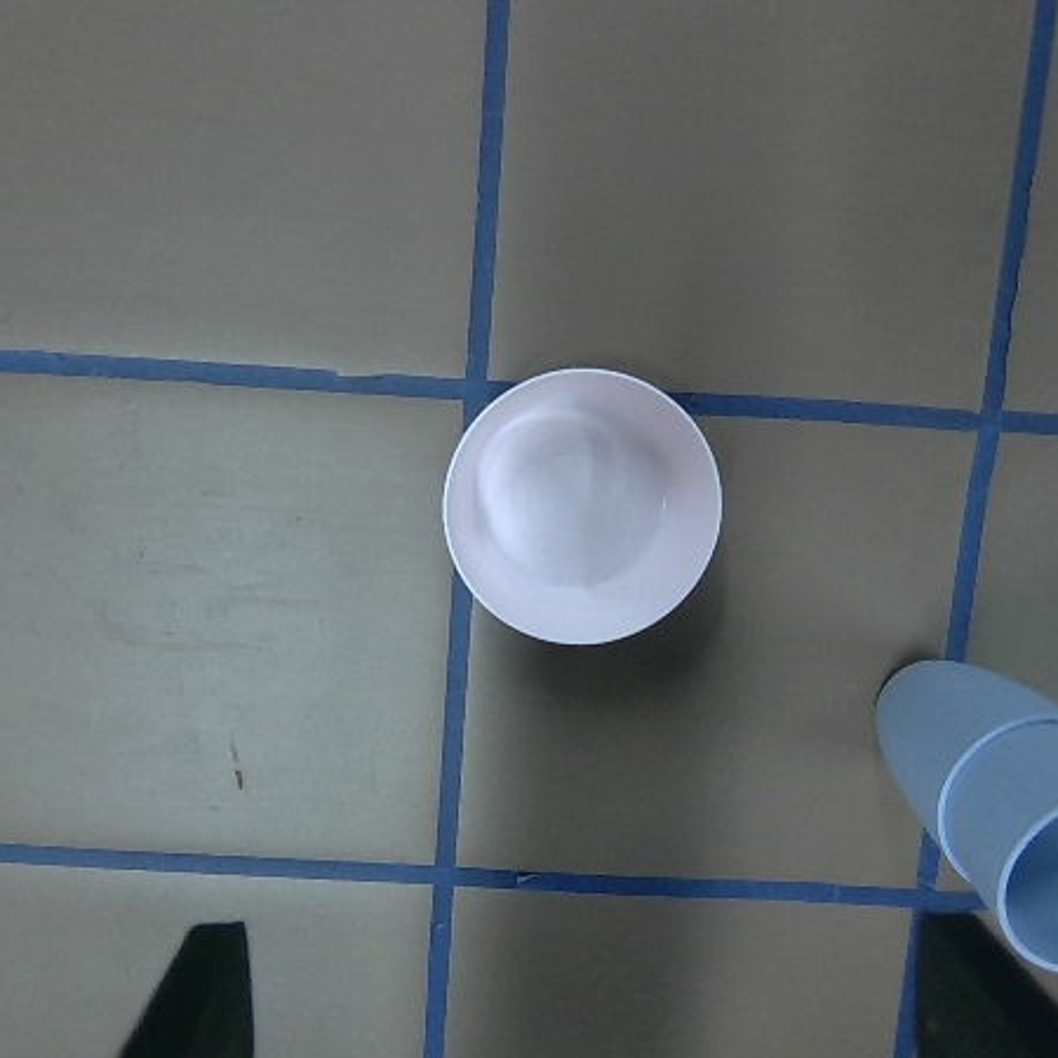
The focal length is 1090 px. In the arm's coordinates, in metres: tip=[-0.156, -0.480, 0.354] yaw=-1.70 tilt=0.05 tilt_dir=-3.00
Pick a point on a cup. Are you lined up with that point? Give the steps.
Cup: pixel (1019, 786)
Where the gripper would land: (508, 560)
Offset right in the picture ~ 0.181 m
Offset up in the picture ~ -0.063 m
Picture right, in the arm's axes = (cos(yaw), sin(yaw)) = (cos(-1.70), sin(-1.70)) = (-0.129, -0.992)
Picture up, in the arm's axes = (-sin(yaw), cos(yaw)) = (0.992, -0.129)
Move = offset right * picture right + offset up * picture up = 0.181 * (-0.129, -0.992) + (-0.063) * (0.992, -0.129) = (-0.086, -0.171) m
Target = tip + move = (-0.156, -0.480) + (-0.086, -0.171) = (-0.242, -0.651) m
Length of the move = sqrt((-0.086)**2 + (-0.171)**2) = 0.191 m
Lined up (within 0.02 m)? 0.191 >= 0.02, so no
